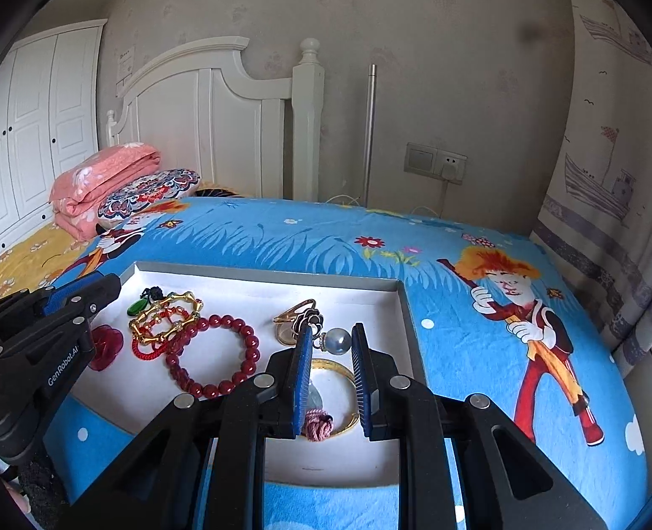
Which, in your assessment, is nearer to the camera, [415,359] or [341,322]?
[415,359]

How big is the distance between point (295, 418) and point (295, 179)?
78.8cm

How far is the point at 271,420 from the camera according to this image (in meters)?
0.064

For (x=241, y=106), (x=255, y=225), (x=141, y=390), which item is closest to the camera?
(x=141, y=390)

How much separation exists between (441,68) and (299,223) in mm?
599

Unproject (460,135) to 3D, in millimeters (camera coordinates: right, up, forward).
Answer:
(370, 361, 588)

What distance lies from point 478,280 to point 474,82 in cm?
59.2

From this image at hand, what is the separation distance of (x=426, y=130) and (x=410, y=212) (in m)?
0.258

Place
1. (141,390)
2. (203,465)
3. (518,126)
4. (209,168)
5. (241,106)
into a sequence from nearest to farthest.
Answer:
1. (203,465)
2. (141,390)
3. (518,126)
4. (241,106)
5. (209,168)

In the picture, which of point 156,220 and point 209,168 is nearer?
point 156,220

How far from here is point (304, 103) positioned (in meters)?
0.648

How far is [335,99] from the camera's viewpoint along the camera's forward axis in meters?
0.672

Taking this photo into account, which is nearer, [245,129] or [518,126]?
[518,126]

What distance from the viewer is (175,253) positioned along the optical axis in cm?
31.7

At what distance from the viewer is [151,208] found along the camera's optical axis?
1.470 feet

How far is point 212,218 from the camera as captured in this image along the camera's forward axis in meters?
0.401

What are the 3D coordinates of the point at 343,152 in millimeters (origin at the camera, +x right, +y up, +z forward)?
(51, 347, 748)

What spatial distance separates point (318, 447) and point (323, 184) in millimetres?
788

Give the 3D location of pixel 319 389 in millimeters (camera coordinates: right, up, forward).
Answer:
(-5, -87, 168)

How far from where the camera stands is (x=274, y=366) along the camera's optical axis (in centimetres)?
8.9

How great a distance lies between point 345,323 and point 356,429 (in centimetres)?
9.7

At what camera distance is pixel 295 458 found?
4.92 inches

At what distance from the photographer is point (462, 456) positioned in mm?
52
